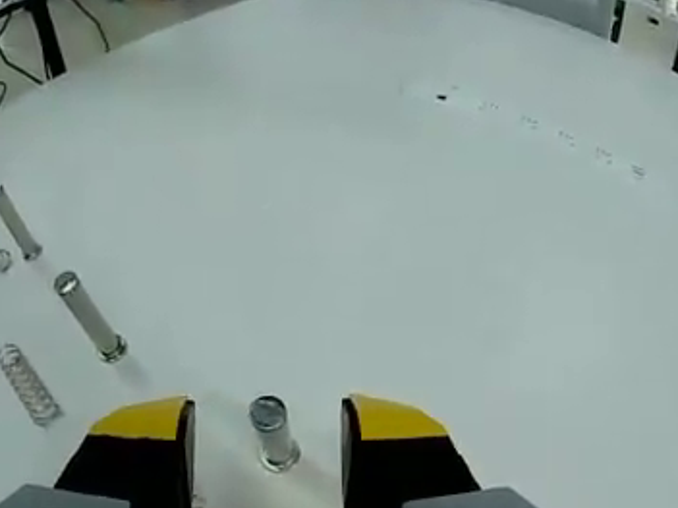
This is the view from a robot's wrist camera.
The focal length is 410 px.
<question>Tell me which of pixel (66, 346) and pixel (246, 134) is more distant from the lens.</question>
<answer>Pixel (246, 134)</answer>
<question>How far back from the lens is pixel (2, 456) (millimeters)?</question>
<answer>132 millimeters</answer>
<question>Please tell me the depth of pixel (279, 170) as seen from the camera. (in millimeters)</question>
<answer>292 millimeters</answer>
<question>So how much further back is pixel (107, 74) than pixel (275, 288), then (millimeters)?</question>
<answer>225 millimeters</answer>
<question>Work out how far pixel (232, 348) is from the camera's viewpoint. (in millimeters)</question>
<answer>193 millimeters</answer>
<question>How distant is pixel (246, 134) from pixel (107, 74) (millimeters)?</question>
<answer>290 millimeters</answer>
